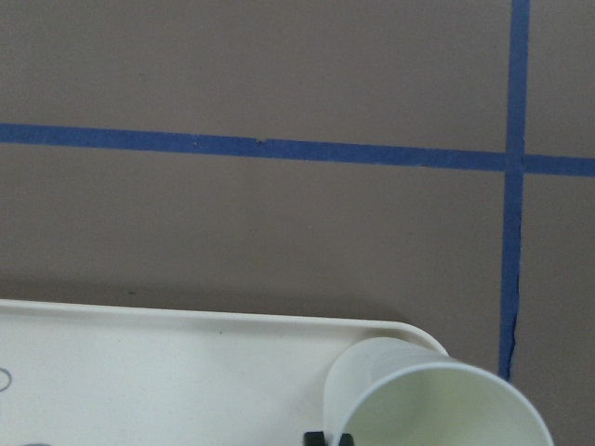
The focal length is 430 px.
Input: Is the gap between the camera and the point at (490, 301) smaller than 10 centimeters?
Output: no
Input: Is the gap between the camera and the point at (4, 255) smaller than 40 centimeters?
Output: yes
Input: Is the gap between the camera and the point at (31, 160) smaller than 10 centimeters?
Output: no
Input: Is the gap between the camera and the point at (464, 334) smaller than 30 centimeters?
Output: yes
Input: Is the gap between the camera and the point at (589, 21) smaller than 16 centimeters?
Output: no
Input: Is the gap between the camera and the point at (447, 104) smaller than 9.8 centimeters?
Output: no
Input: For this image, determine the depth of the point at (33, 52).
Output: 21.7 centimeters
Input: How far is it from the point at (4, 255) over to the point at (490, 301)?
Output: 24.7 centimeters
